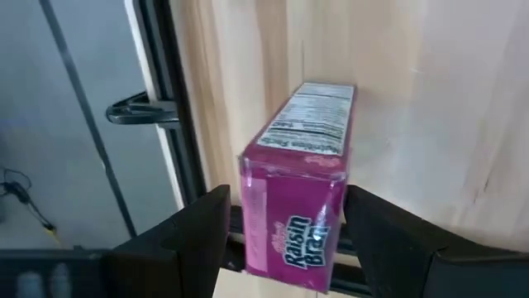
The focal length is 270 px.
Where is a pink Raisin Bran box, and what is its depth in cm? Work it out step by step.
Location: (299, 194)
Edges: (241, 180), (345, 189)
Size in pixels = sqrt((345 - 241)**2 + (189 - 180)**2) = 104 px
Physical size ~ 3.6 cm
Depth = focal length * physical size / size in pixels = 270 * 3.6 / 104 = 9.3 cm
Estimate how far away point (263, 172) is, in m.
0.091
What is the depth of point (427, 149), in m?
0.187
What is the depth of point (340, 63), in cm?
17.9
